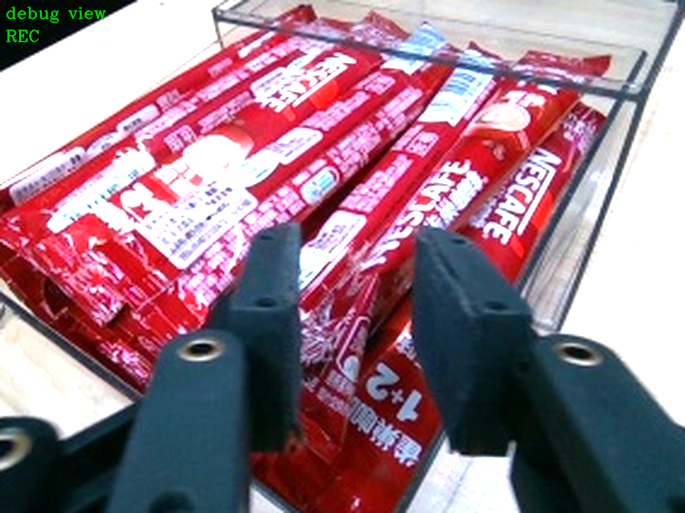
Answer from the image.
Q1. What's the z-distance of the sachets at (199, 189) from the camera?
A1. 12.4 centimeters.

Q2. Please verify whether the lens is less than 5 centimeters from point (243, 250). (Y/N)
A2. N.

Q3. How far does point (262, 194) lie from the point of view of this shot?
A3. 12.5 centimeters.

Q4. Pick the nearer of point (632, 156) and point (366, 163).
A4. Point (366, 163).

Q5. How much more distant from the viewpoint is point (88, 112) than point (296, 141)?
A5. 24.0 centimeters.

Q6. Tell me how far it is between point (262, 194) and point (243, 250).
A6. 1.6 centimeters.

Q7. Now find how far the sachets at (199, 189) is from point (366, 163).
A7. 4.9 centimeters.

